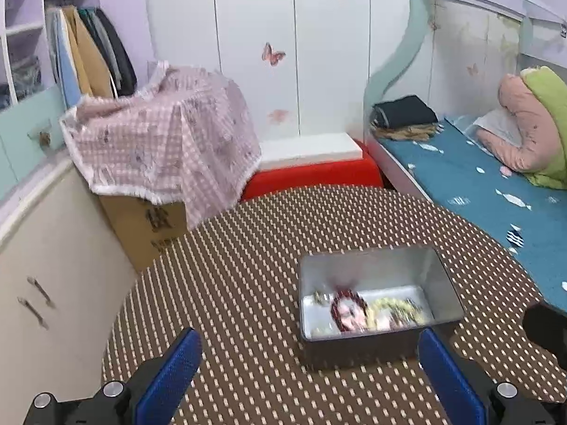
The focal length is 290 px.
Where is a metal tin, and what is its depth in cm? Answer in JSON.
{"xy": [413, 272], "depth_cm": 31.3}
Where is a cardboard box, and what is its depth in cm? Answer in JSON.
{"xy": [145, 227], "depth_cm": 98.2}
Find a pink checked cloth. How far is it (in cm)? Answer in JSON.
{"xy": [179, 141], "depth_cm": 76.0}
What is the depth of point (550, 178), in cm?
102.8
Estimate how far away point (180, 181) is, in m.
0.83
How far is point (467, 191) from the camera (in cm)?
101.4
